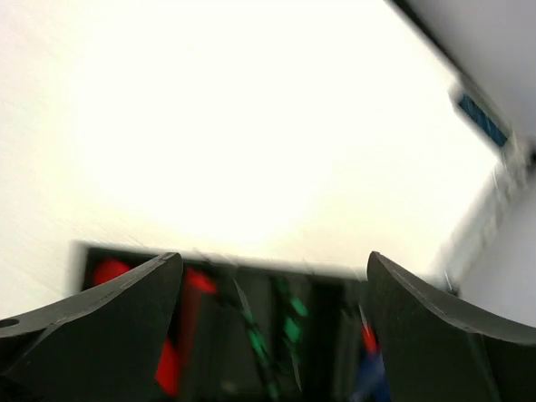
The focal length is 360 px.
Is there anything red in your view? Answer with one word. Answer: Yes
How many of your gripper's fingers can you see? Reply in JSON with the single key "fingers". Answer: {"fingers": 2}
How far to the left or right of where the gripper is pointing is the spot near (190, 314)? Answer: Probably 7.3 centimetres to the left.
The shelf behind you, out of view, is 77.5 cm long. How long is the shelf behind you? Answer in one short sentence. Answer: The shelf behind me is 77.5 cm long.
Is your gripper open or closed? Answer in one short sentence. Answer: My gripper is open.
